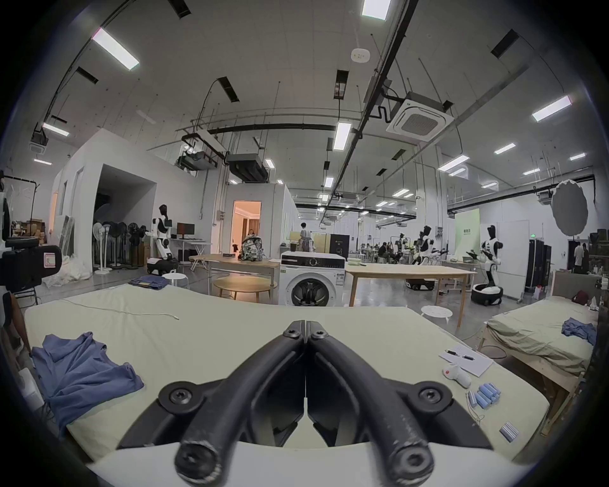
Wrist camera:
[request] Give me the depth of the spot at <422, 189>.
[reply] approx. 581.0 cm
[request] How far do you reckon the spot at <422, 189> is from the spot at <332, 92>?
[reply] approx. 472.2 cm
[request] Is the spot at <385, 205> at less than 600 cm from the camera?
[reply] nope
